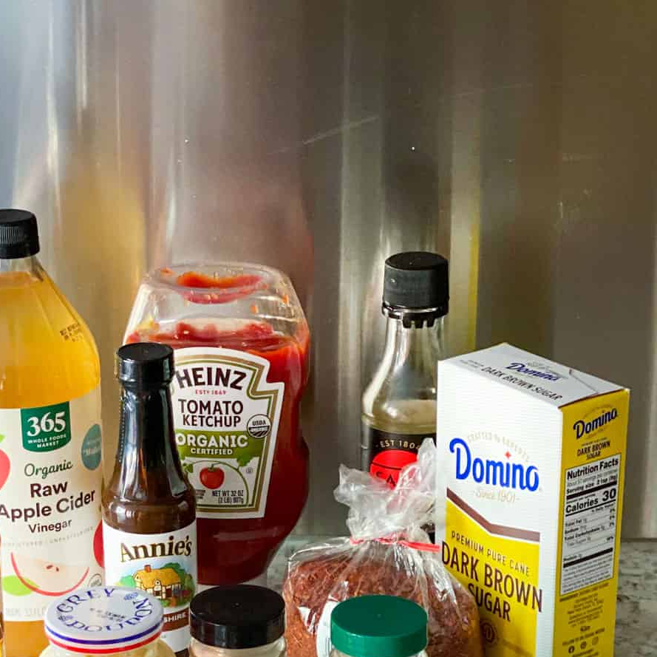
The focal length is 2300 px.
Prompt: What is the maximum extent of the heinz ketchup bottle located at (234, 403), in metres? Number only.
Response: 0.18

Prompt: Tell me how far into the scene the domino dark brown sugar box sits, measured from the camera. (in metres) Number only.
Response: 1.19

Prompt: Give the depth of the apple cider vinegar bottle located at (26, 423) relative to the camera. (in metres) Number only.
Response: 1.23

